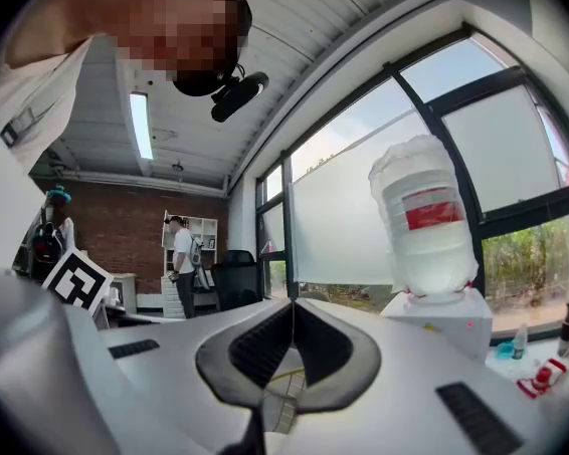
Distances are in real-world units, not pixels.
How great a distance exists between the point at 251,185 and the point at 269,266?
1524 millimetres

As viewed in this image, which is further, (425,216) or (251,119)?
(251,119)

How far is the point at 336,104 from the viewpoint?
4.254 ft

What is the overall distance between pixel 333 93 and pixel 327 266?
1.73 meters

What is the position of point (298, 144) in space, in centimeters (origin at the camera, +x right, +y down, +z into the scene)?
(17.4, -112.5, 188.3)

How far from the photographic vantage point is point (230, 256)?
1.46 metres

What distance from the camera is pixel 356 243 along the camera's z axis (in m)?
1.16

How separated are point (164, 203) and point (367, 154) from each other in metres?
3.67

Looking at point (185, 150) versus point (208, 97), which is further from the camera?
point (185, 150)

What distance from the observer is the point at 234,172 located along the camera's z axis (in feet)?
9.55

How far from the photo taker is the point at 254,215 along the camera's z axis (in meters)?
2.70

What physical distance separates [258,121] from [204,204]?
223.5 cm

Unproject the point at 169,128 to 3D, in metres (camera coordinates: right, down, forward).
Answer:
(-1.697, -1.439, 1.689)

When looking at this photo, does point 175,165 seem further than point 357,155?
Yes

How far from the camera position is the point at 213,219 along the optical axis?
3.16 m

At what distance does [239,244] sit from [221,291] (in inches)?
53.86

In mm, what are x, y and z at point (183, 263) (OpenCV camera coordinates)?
(-1415, 505, 1894)

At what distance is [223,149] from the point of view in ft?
7.70

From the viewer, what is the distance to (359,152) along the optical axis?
114.2 centimetres

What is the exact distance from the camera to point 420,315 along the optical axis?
0.818 ft

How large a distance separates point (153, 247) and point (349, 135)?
3685 millimetres

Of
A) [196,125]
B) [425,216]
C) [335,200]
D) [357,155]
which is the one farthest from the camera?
[196,125]

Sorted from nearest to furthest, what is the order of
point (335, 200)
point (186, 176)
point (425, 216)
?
1. point (425, 216)
2. point (335, 200)
3. point (186, 176)
